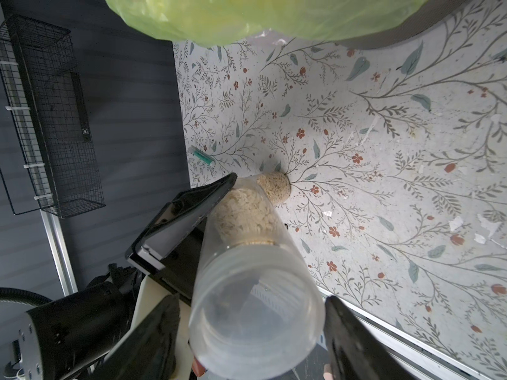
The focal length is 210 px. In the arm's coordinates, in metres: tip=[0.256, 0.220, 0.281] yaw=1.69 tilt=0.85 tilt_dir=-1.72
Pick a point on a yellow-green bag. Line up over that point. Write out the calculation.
Yellow-green bag: at (214, 22)
Spot straight below the gripper: (254, 308)
Offset right in the image ~ -0.033 m
Offset up in the image ~ 0.114 m
Image right, in the arm's axes = (cos(yaw), sin(yaw)) = (cos(1.69), sin(1.69)) = (-0.119, 0.993)
Image up, in the arm's axes = (-sin(yaw), cos(yaw)) = (-0.993, -0.119)
Move = offset right * image right + offset up * image up = -0.033 * (-0.119, 0.993) + 0.114 * (-0.993, -0.119) = (-0.109, -0.046) m
New position = tip + move = (0.256, 0.220) + (-0.109, -0.046) = (0.147, 0.174) m
Length of the move = sqrt((-0.109)**2 + (-0.046)**2) = 0.118 m
Lined up to begin with (within 0.02 m)? 0.118 >= 0.02, so no
